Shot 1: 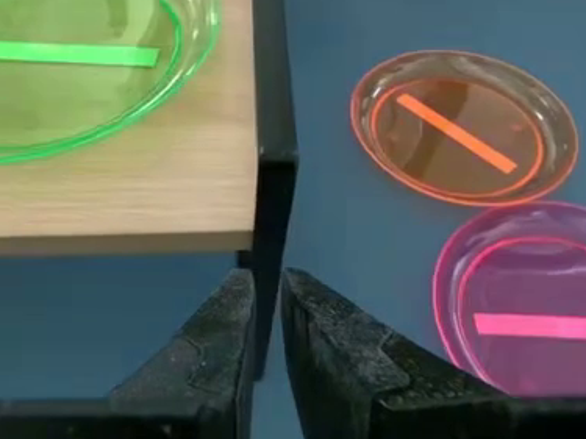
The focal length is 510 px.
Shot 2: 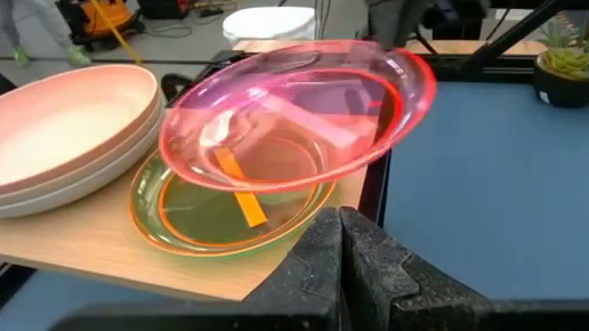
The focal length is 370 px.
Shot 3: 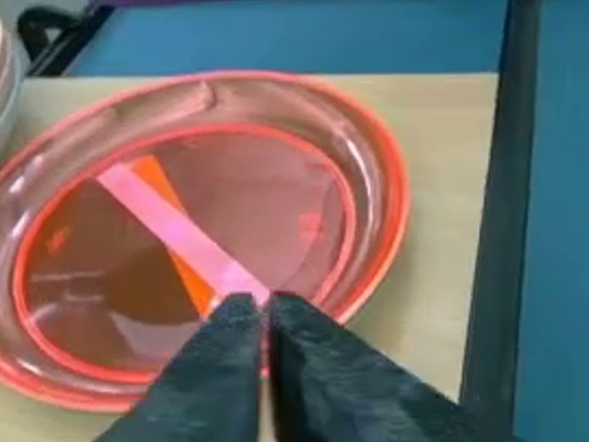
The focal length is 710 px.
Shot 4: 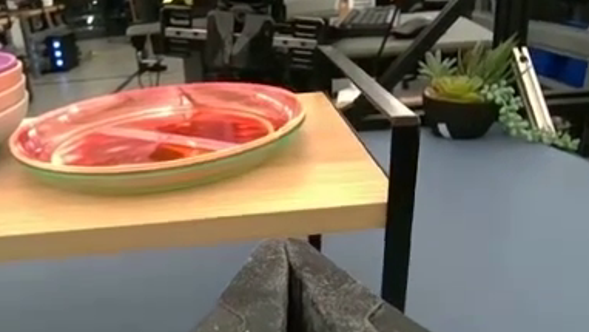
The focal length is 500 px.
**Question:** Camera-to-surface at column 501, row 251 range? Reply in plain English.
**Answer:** It's 16.8 in away.

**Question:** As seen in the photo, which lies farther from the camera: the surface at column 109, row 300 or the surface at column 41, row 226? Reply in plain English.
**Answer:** I think the surface at column 109, row 300.

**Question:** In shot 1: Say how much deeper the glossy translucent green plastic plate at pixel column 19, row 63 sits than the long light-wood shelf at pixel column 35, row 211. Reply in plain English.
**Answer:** Close to 1.6 in.

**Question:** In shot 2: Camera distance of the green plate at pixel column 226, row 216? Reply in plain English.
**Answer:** 10.2 in from the camera.

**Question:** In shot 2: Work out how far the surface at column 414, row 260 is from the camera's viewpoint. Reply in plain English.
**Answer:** Roughly 2.8 in from the viewpoint.

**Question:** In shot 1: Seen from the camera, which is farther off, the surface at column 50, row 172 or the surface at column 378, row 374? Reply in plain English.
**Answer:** Looks like the surface at column 50, row 172.

